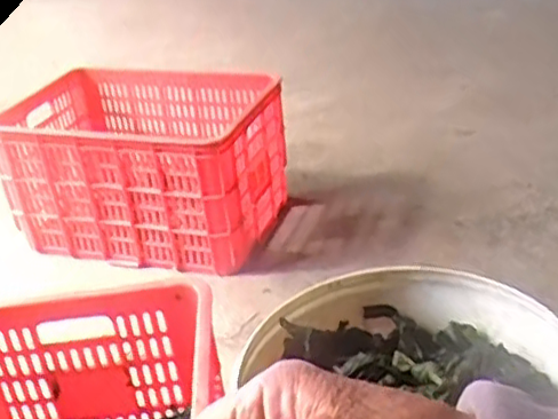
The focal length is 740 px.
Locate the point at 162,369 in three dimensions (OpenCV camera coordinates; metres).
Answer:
(-0.154, 0.213, 0.993)

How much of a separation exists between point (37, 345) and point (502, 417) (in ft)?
2.684

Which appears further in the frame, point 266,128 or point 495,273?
point 266,128

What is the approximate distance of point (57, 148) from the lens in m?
1.489

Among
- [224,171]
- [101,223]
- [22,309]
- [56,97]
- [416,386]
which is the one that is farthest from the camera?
[56,97]

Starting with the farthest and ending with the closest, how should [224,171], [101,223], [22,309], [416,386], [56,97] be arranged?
[56,97] > [101,223] > [224,171] > [22,309] > [416,386]

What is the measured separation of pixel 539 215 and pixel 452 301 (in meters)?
0.925

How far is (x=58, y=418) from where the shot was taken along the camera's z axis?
1.022m

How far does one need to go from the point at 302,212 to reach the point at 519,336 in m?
1.038

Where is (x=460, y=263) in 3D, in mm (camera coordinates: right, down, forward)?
(365, 110, 1481)

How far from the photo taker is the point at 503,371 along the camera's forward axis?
0.657 meters

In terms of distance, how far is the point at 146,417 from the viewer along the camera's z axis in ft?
3.383

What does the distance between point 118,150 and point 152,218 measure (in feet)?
0.526

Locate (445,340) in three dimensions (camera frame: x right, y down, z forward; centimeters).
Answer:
(16.6, 13.1, 73.4)

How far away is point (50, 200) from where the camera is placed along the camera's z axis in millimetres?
1577

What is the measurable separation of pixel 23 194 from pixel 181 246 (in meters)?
0.361

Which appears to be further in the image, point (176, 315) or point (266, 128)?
point (266, 128)

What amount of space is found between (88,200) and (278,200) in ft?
1.403

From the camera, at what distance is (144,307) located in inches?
37.00

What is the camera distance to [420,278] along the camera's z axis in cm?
75.9

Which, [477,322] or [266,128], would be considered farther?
[266,128]

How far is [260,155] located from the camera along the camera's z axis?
1.669m

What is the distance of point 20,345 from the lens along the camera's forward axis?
37.83 inches
